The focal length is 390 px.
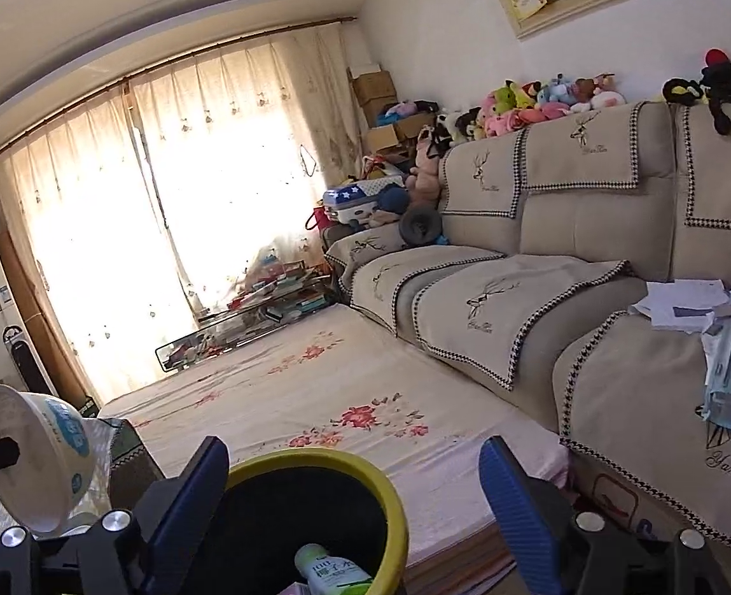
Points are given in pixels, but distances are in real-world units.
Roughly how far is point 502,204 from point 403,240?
2.124 ft

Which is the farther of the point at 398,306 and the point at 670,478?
the point at 398,306

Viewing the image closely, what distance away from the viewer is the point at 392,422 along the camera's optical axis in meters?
1.142

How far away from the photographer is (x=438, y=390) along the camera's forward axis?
123.9 cm

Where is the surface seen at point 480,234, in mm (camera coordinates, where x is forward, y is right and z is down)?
(1833, 553, -314)

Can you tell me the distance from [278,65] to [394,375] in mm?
2433

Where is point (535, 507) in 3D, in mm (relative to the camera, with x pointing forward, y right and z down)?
(74, 40, 47)

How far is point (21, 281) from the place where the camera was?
2013mm

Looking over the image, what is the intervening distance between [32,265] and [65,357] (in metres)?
0.737

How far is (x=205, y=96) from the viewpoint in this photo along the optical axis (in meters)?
2.386

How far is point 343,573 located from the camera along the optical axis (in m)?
0.286

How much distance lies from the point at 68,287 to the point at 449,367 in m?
2.625

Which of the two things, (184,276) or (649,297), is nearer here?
(649,297)

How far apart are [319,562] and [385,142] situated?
253.9cm

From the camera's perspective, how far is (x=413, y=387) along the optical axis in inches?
51.38

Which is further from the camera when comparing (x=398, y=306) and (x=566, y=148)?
(x=398, y=306)

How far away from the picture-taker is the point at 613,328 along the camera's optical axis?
703 millimetres

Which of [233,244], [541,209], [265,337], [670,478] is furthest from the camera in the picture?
[233,244]

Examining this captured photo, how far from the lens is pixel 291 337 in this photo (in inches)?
86.89

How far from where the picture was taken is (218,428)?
1.413m

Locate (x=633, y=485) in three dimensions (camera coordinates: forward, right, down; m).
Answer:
(0.603, 0.565, 0.369)

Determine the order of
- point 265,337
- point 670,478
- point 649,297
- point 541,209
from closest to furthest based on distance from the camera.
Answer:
point 670,478 < point 649,297 < point 541,209 < point 265,337

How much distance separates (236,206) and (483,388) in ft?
7.078
